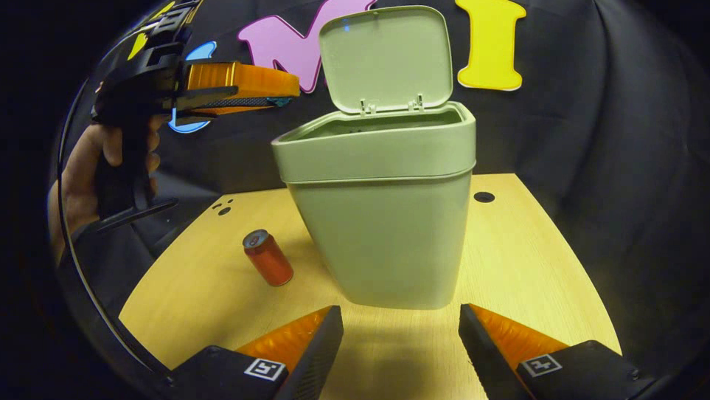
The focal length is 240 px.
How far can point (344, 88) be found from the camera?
334 mm

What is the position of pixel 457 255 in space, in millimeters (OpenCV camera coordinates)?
(116, 73, 246)

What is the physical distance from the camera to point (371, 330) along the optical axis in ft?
0.972

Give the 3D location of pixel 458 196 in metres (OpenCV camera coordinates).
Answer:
(0.091, -0.004, 0.195)

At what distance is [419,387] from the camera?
19.6 centimetres

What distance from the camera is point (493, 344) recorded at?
7.8 centimetres

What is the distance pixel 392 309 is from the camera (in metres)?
0.321

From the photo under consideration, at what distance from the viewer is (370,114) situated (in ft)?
1.133

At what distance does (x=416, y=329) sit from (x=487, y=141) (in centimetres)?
52.8

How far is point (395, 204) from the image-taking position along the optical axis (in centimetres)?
20.7

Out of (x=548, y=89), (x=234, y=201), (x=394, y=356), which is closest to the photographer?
(x=394, y=356)

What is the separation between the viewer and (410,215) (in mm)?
211

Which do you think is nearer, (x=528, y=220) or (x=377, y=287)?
(x=377, y=287)

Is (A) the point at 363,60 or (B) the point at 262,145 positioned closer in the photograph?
(A) the point at 363,60

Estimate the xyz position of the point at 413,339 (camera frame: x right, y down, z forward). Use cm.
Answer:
(7.1, 21.7, 26.6)

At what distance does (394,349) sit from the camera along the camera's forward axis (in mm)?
259

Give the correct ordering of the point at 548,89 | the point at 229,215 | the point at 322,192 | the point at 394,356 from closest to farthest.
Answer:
the point at 322,192 → the point at 394,356 → the point at 548,89 → the point at 229,215

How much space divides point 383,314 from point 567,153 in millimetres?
687

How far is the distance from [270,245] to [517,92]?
64.8 centimetres

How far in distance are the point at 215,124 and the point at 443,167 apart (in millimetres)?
722

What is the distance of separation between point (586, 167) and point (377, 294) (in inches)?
26.96

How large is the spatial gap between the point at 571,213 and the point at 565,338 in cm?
55.1

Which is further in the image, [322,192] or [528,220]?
[528,220]
